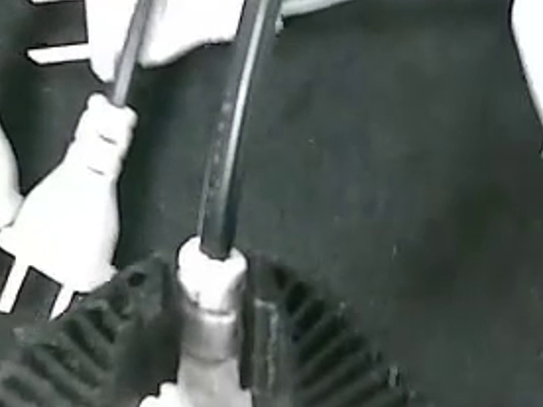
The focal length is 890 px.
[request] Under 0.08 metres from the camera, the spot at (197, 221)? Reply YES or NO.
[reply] NO
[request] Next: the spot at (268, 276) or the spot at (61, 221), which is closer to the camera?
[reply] spot at (268, 276)
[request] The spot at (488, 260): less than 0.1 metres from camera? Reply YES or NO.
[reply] NO
